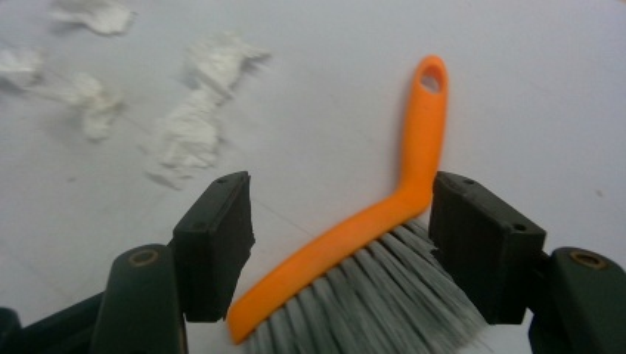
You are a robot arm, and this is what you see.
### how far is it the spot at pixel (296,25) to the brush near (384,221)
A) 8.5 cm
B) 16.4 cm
B)

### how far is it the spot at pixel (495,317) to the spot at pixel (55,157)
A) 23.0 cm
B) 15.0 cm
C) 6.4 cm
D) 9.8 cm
A)

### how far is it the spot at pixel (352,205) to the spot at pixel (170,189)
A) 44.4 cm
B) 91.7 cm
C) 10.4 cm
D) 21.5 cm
C)

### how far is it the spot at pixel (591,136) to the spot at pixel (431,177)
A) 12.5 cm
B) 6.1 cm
A)

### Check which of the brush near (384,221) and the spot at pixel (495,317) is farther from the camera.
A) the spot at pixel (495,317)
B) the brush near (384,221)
B)

